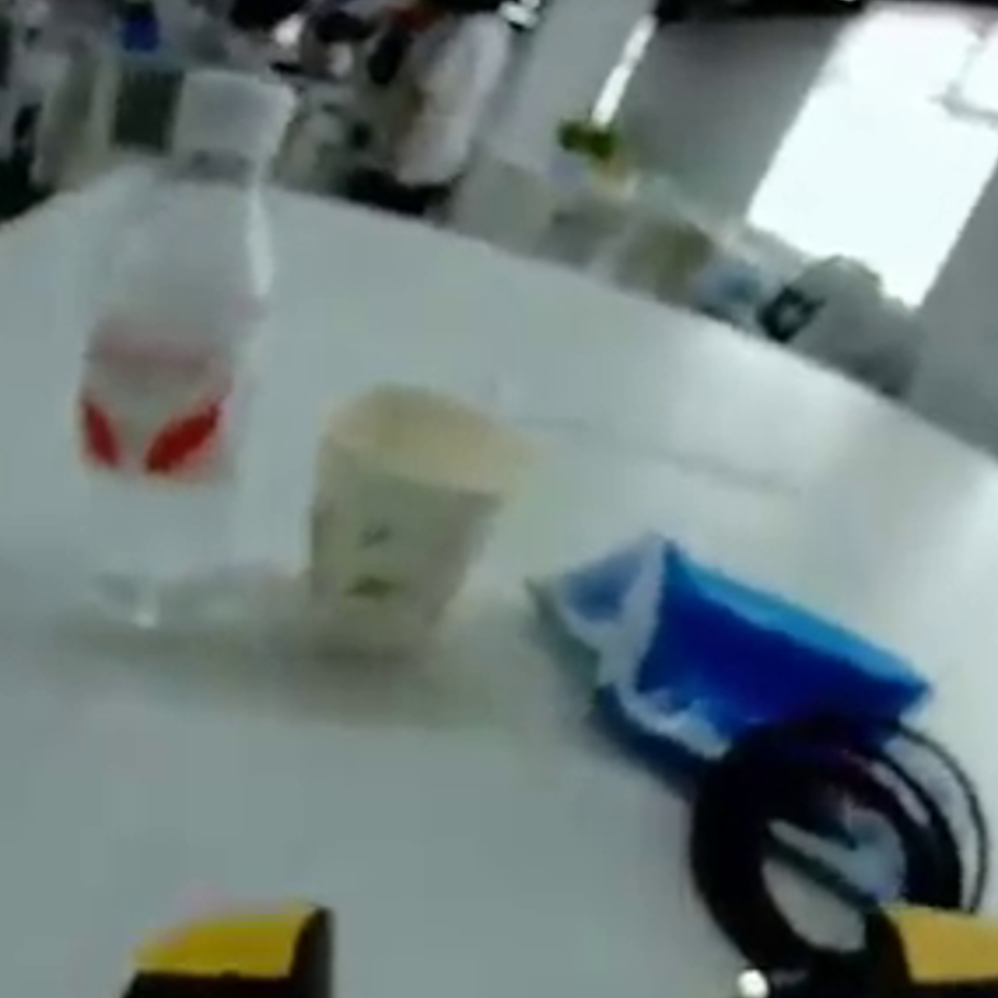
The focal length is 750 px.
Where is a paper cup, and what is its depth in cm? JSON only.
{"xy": [404, 513], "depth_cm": 21.3}
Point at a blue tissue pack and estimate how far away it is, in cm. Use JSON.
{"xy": [723, 646], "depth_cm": 28.6}
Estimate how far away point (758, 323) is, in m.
2.62
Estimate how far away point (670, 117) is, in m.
4.77
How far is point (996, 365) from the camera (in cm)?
154.3
